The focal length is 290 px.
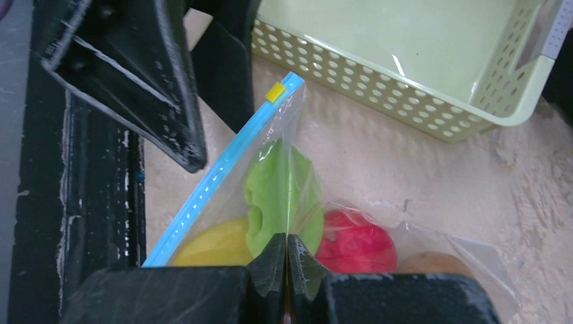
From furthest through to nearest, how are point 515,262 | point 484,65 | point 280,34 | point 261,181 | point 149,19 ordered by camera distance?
point 484,65 > point 515,262 > point 280,34 > point 261,181 > point 149,19

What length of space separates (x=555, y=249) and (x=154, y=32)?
14.12 inches

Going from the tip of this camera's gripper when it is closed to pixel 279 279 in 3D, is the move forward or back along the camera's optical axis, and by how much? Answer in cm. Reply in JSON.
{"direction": "back", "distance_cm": 6.1}

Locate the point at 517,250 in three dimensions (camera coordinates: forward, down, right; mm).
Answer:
(267, 78, 208)

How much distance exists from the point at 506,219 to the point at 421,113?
5.21 inches

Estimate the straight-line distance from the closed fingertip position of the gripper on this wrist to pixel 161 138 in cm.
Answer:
8.3

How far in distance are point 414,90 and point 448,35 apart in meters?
0.143

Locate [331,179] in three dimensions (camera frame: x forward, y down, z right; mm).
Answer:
(288, 13, 39)

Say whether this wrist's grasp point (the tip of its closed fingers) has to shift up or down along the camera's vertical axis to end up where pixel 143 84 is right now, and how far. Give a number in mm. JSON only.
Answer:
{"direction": "up", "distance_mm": 76}

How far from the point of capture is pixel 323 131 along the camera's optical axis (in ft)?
0.977

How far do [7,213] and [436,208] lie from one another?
1.380 ft

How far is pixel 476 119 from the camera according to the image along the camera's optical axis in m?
0.219

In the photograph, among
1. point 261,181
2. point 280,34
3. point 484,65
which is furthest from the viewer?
point 484,65

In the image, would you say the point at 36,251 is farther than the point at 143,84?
Yes

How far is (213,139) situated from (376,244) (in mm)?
187

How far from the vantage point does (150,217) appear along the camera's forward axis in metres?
0.290

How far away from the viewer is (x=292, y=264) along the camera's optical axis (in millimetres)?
99

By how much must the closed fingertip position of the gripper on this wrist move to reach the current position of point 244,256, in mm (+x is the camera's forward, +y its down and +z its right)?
(54, 26, -30)

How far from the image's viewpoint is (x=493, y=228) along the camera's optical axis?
0.272 m

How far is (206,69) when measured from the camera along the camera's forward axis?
22.2 cm

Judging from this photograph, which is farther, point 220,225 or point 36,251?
point 36,251

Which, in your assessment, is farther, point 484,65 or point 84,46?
point 484,65

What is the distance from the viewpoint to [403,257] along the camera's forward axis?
10.66 inches

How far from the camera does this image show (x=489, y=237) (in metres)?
0.270

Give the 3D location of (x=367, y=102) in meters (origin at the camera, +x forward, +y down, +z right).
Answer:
(0.289, -0.062, 0.074)

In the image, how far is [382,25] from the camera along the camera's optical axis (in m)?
0.316
